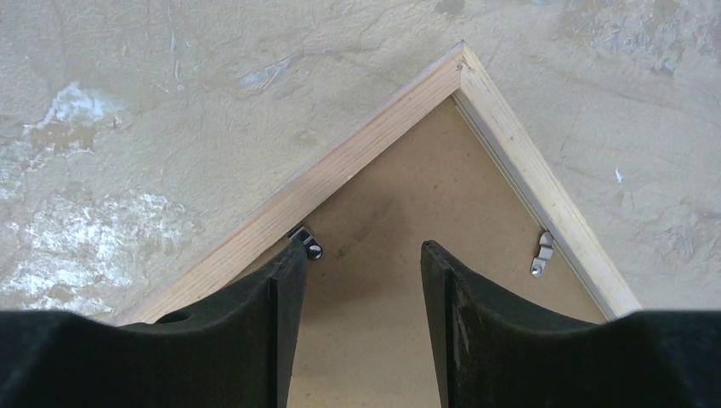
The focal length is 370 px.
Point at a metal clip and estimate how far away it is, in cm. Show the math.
Location: (547, 238)
Opposite edges: (536, 276), (550, 233)
Apparent size = √((550 - 536)² + (276 - 233)²) = 45 px
True size ≈ 2.3 cm
Distance from the camera = focal length × true size / apparent size = 370 × 2.3 / 45 = 18.9 cm
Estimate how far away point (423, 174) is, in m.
0.169
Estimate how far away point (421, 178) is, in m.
0.168
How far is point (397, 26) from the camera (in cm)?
16.7
